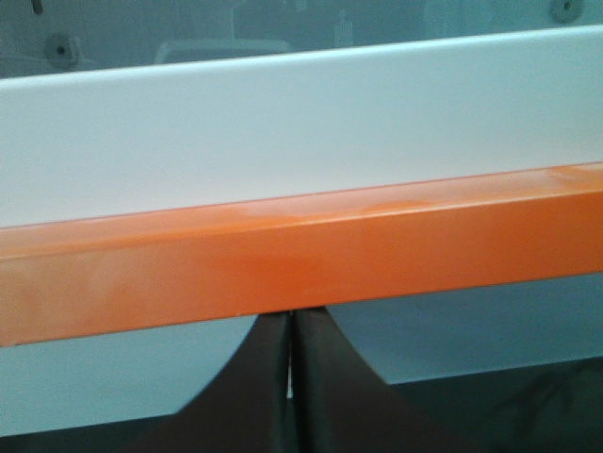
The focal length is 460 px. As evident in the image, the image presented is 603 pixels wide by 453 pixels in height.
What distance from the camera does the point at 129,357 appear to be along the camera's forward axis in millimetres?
193

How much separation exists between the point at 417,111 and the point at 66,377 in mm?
172

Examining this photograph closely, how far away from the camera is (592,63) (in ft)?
0.43

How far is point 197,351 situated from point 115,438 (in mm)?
58

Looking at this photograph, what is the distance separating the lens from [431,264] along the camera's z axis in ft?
0.37

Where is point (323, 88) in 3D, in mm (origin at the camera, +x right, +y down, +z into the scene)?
(9, -32, 125)

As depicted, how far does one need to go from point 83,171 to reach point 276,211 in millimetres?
55

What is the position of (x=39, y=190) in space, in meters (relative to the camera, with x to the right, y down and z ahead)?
(-0.070, -0.005, 0.129)

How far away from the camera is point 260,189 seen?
134 mm

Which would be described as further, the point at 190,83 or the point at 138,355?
the point at 138,355

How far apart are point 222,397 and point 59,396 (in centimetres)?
16.1

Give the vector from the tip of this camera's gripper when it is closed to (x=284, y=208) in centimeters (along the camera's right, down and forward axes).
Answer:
(-0.2, -3.0, 0.2)

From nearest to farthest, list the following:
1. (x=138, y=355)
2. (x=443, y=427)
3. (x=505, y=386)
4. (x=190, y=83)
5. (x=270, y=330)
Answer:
1. (x=443, y=427)
2. (x=270, y=330)
3. (x=190, y=83)
4. (x=138, y=355)
5. (x=505, y=386)

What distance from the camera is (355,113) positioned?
5.06 inches

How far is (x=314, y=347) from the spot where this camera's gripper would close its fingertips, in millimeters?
34

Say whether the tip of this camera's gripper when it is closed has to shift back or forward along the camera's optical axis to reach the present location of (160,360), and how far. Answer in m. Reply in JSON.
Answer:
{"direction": "forward", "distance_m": 0.073}

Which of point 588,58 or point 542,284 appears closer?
point 588,58

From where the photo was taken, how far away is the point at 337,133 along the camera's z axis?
130mm

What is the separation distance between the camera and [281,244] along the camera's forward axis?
0.360 feet

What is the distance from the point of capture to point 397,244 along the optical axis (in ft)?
0.37

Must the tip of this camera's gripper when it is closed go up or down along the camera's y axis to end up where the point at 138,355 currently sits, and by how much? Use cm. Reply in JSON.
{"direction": "down", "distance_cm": 3.1}

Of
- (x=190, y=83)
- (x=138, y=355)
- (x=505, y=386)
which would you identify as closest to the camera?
(x=190, y=83)

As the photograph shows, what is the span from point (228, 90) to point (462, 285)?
3.07 inches

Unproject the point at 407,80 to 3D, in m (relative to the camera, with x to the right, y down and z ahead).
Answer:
(0.032, -0.035, 0.127)

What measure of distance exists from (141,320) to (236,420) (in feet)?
0.18

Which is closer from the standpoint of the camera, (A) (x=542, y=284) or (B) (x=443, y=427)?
(B) (x=443, y=427)

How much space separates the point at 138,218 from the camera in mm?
127
